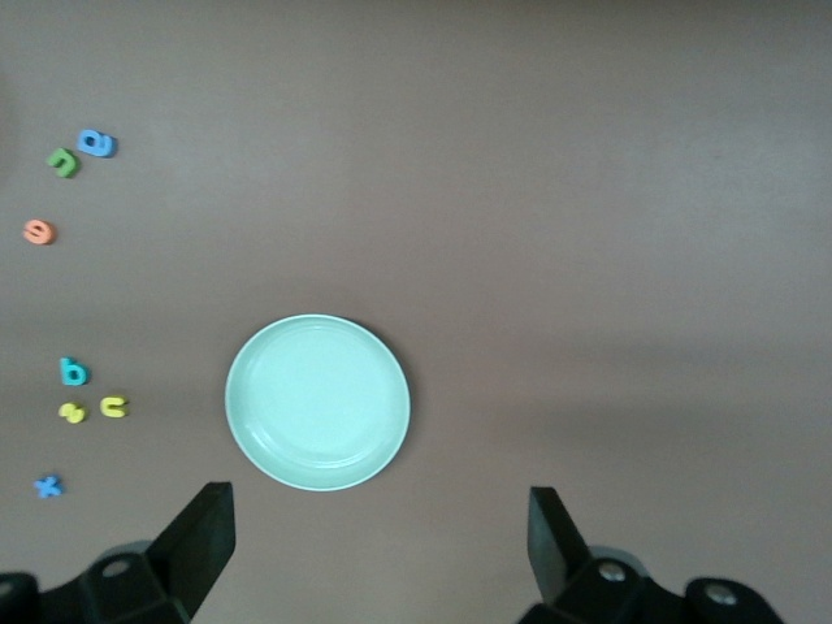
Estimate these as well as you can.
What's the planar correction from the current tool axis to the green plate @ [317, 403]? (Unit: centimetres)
You'd move 9.8 cm left and 8.5 cm down.
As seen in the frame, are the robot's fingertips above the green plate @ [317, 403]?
No.
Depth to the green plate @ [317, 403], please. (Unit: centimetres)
Close to 56.0 cm.
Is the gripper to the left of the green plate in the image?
No.
